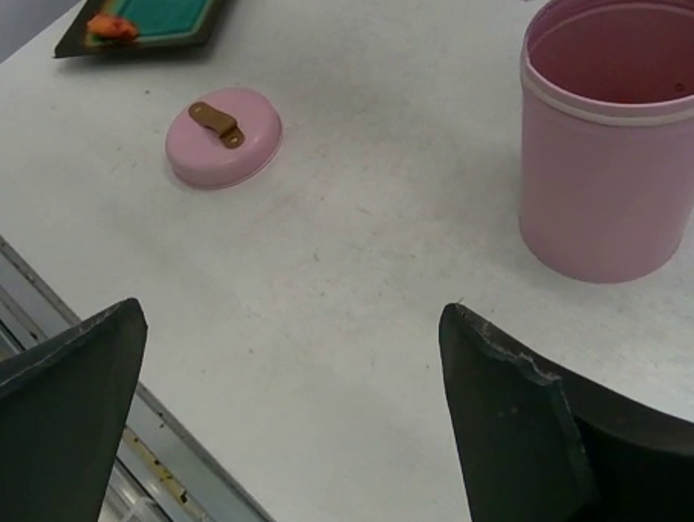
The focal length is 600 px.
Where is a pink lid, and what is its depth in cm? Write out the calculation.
Pixel: (225, 135)
Endpoints: (173, 167), (274, 109)
Size in pixels = √((274 - 173)² + (167 - 109)²) = 116 px
Actual size ≈ 10.4 cm
Distance = focal length × actual size / size in pixels = 600 × 10.4 / 116 = 53.8 cm
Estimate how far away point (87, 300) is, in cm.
49.9
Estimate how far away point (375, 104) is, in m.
0.54
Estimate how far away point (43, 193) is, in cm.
59.2
